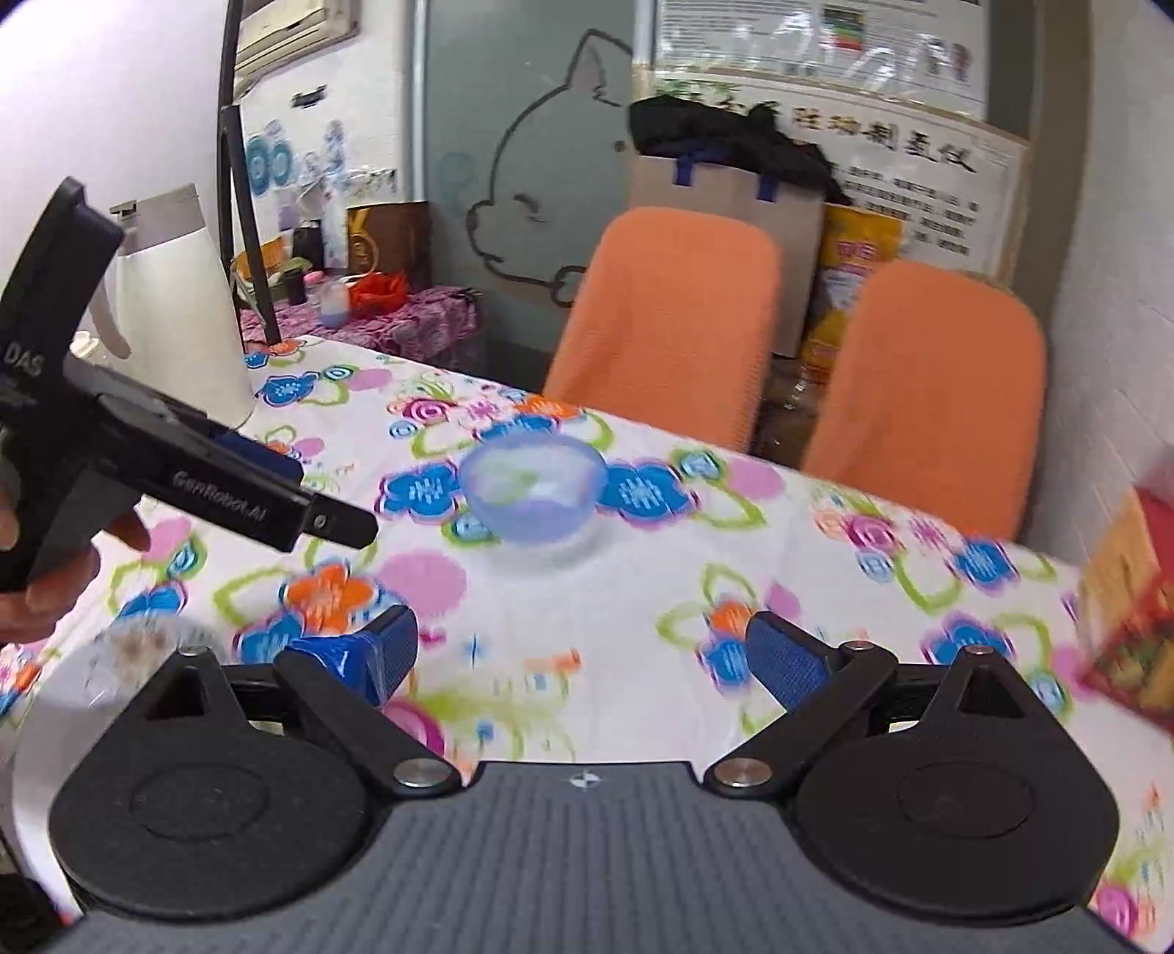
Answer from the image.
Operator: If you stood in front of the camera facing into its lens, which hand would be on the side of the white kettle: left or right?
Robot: right
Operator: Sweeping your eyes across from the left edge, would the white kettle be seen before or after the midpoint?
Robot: before
